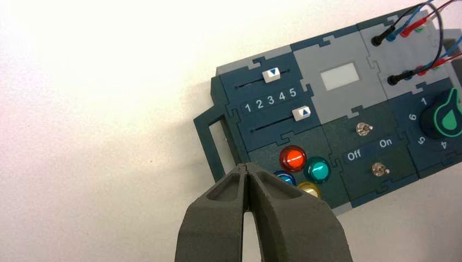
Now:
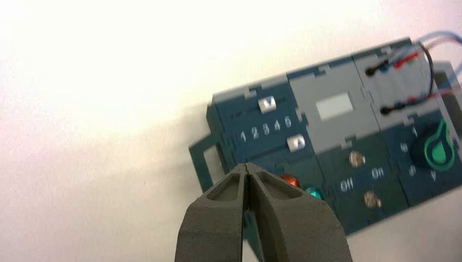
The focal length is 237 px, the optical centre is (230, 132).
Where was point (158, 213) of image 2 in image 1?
[165, 190]
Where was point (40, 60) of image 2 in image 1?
[43, 42]
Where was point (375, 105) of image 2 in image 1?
[381, 74]
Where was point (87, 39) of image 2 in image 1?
[89, 20]
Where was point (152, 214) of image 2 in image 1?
[159, 192]
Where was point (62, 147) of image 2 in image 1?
[68, 127]
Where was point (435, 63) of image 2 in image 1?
[445, 29]
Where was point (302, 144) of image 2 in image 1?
[308, 115]
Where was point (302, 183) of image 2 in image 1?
[308, 154]
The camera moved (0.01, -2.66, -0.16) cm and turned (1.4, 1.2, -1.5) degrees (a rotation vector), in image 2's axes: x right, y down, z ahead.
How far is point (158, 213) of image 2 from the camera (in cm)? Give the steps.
Match in image 1: (165, 190)
Lens distortion: small
Corrected for the turn = (165, 190) rotated by (-1.4, -1.2, 1.5) degrees = (158, 195)
Disparity in y = 195 - 213 = -18 px
Pixels from centre = 195 - 132 = 63 px
Depth = (focal length · move down - pixels from centre · move ahead) / disparity = (237 · (-2.66) - 63 · (-0.16)) / (-18) = (-630.42 - (-10.08)) / (-18) = -620.34 / (-18) = 34.5 cm
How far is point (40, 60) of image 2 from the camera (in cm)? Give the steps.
Match in image 1: (43, 42)
Lens distortion: small
Corrected for the turn = (43, 42) rotated by (-1.4, -1.2, 1.5) degrees = (39, 42)
Disparity in y = 42 - 60 = -18 px
Pixels from centre = 42 - 132 = -90 px
Depth = (focal length · move down - pixels from centre · move ahead) / disparity = (237 · (-2.66) - (-90) · (-0.16)) / (-18) = (-630.42 - 14.4) / (-18) = -644.82 / (-18) = 35.8 cm
